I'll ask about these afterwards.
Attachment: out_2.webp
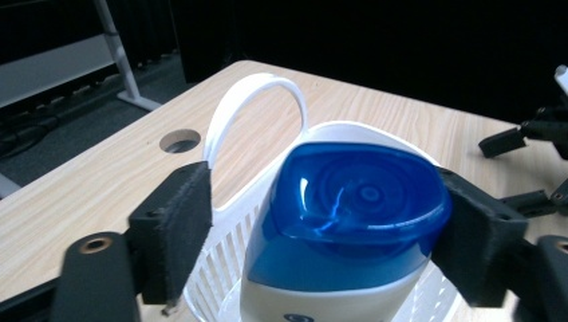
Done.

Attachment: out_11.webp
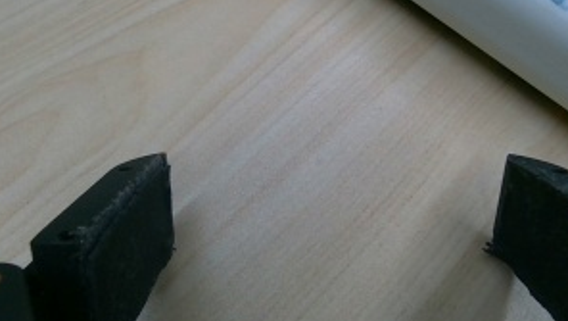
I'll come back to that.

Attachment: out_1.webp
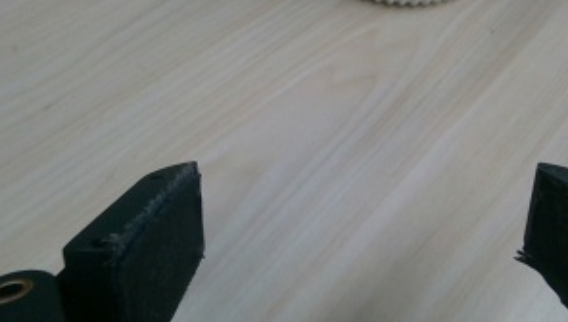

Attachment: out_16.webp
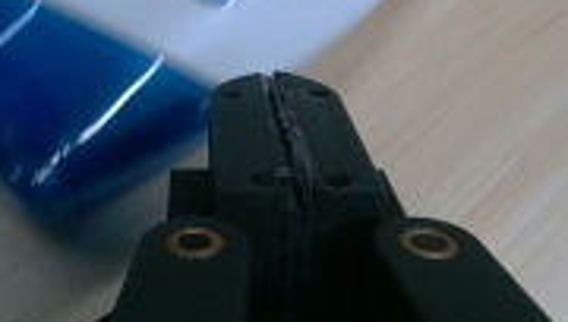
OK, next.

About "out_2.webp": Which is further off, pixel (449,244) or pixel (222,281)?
Pixel (222,281).
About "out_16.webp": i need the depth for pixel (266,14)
12.7 cm.
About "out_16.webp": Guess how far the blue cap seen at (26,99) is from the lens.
11.0 cm.
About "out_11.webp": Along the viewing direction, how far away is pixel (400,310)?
9.7 cm.
